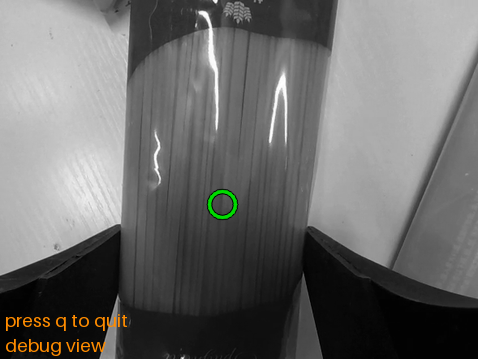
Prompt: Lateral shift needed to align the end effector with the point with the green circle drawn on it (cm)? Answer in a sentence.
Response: The off-center distance of the point with the green circle drawn on it from the gripper centerline is 0.5 centimetres right.

